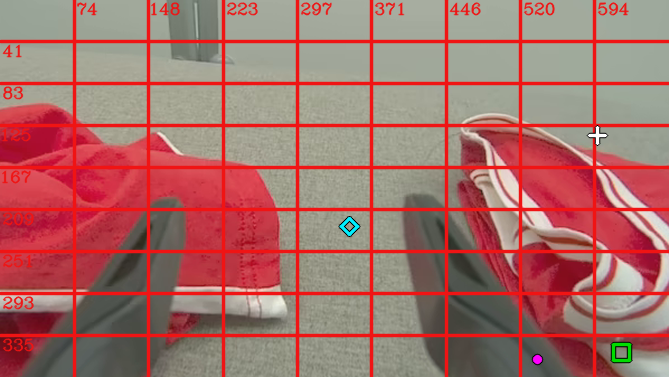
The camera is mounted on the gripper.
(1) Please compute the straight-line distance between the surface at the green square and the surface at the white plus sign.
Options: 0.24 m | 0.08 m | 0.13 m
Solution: 0.24 m
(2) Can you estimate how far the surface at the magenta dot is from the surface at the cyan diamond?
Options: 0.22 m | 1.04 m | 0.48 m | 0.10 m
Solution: 0.22 m
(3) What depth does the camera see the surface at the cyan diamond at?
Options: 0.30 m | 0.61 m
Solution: 0.30 m
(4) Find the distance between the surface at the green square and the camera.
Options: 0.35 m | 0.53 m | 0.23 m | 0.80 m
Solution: 0.23 m
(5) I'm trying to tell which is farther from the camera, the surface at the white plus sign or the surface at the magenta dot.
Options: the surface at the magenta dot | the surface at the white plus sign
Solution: the surface at the white plus sign
